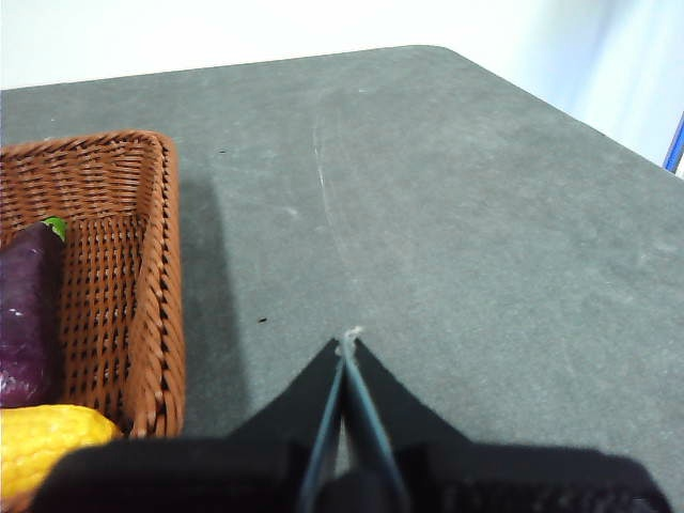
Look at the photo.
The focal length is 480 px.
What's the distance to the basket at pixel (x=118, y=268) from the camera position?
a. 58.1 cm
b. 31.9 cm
b.
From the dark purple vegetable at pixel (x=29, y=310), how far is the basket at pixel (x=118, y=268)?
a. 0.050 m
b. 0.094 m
b.
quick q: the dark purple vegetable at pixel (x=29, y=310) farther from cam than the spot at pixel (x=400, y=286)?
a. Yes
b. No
b.
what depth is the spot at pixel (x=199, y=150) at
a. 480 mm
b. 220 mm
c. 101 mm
a.
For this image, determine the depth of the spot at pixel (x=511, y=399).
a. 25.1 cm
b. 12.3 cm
a.
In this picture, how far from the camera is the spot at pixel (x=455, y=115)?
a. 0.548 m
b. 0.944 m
a.
